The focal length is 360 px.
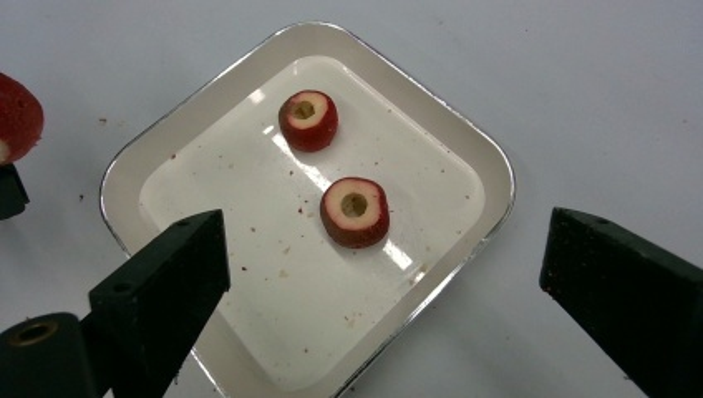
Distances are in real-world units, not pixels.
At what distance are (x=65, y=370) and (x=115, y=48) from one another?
24.1cm

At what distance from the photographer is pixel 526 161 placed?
0.172m

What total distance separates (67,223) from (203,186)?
0.243ft

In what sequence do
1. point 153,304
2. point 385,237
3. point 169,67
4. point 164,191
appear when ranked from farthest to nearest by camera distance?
point 169,67 > point 164,191 > point 385,237 > point 153,304

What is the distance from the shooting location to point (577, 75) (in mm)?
187

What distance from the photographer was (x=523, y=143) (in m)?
0.176

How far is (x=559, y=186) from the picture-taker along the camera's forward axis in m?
0.166

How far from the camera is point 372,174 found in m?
0.173

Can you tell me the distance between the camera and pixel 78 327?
0.056m

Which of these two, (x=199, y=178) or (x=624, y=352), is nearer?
(x=624, y=352)

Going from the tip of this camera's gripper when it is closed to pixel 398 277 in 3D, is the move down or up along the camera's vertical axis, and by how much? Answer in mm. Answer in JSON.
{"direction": "down", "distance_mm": 25}

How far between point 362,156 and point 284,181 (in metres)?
0.040

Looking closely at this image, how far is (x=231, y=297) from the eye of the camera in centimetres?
15.9

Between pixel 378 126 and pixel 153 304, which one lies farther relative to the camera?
pixel 378 126

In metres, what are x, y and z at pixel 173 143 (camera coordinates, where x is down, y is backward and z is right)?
(-0.030, -0.188, -0.092)

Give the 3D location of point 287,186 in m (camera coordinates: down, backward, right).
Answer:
(-0.007, -0.176, -0.030)

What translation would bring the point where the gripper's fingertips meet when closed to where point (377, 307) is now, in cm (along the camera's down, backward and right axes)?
(3.7, -3.9, 0.2)

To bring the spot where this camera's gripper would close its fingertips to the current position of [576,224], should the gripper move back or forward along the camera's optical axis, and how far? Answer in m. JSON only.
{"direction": "back", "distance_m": 0.031}

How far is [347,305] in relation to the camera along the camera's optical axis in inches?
6.03

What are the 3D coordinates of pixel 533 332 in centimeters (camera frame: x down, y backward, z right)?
(5.4, -14.5, 7.4)

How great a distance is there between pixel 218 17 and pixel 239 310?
0.183 metres

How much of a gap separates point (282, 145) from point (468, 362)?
0.429ft

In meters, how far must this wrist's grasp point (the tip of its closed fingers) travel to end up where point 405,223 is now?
0.054

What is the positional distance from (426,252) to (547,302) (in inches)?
2.10

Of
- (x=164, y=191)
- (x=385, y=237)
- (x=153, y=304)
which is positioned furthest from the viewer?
(x=164, y=191)

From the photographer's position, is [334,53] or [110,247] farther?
[334,53]

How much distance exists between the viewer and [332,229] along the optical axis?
14.7 cm
